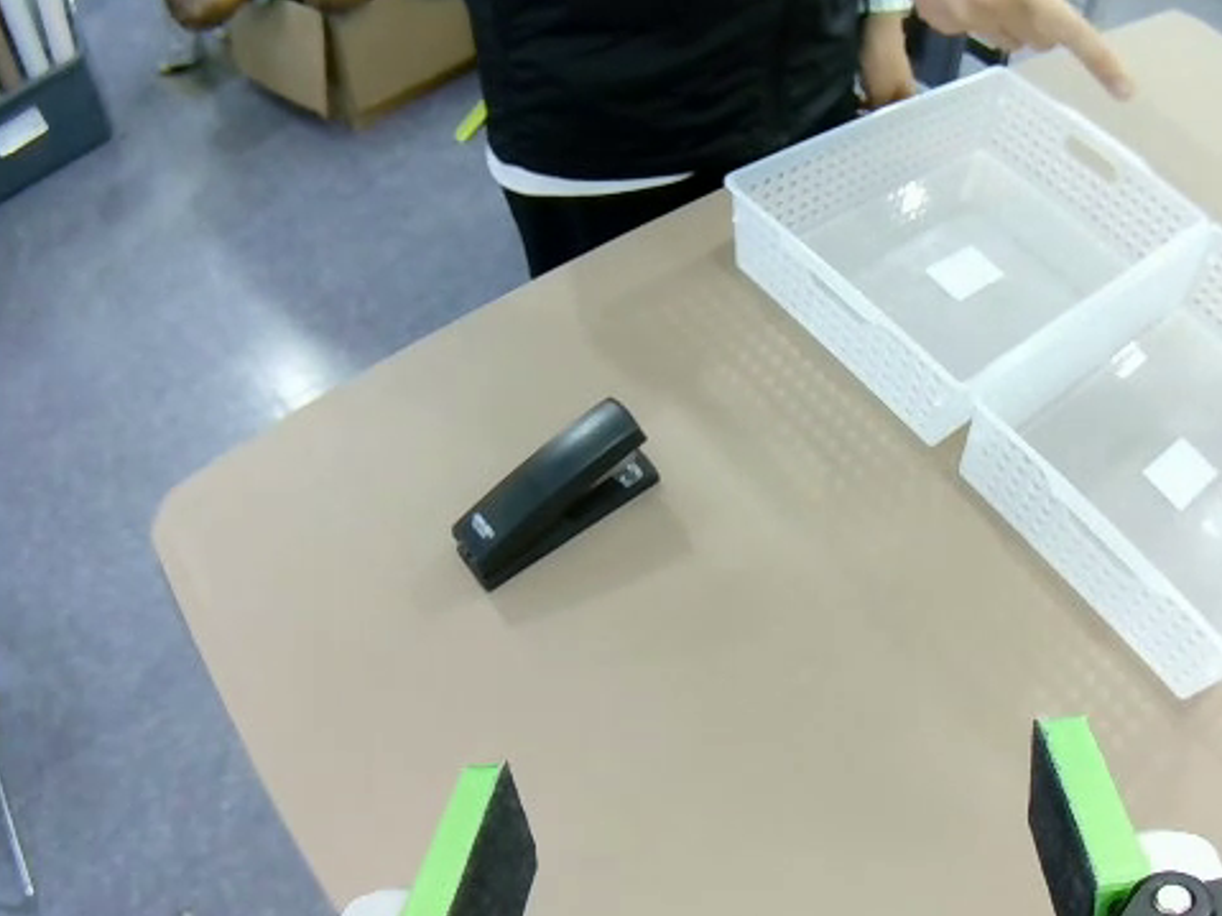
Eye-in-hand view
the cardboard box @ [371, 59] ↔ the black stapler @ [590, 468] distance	1.98 meters
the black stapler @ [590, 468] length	0.11 meters
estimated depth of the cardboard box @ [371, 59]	1.98 meters
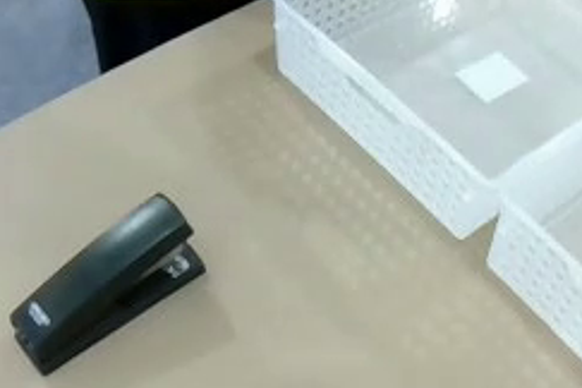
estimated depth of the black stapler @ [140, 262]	0.48 meters
